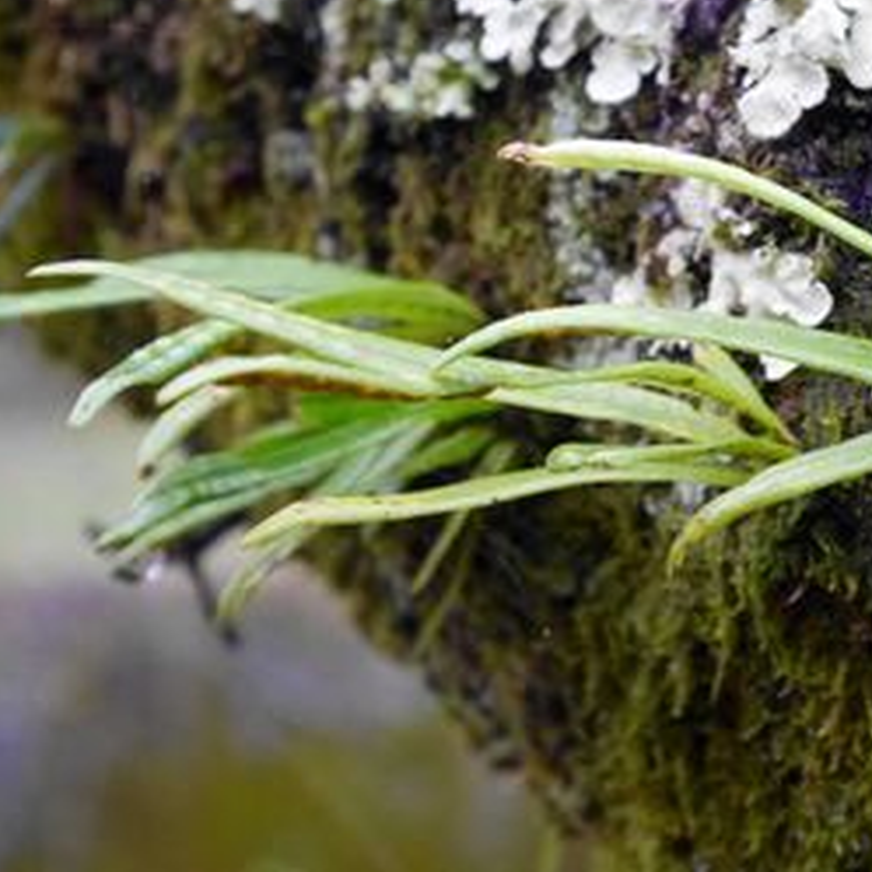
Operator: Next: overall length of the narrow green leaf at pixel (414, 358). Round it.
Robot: Tip to tip, the narrow green leaf at pixel (414, 358) measures about 0.09 m.
